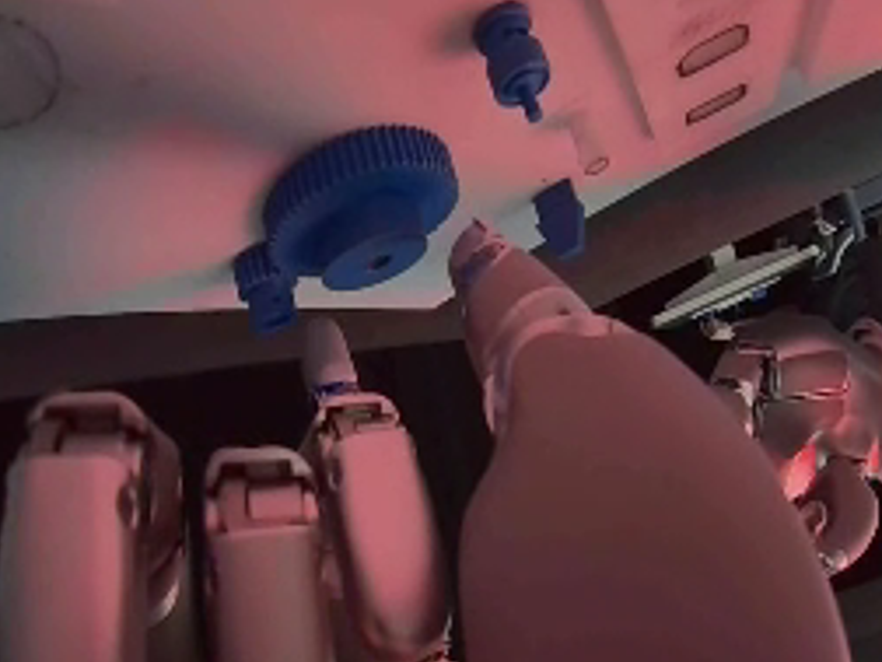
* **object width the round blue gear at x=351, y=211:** 2 in
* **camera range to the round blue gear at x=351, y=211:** 5 in
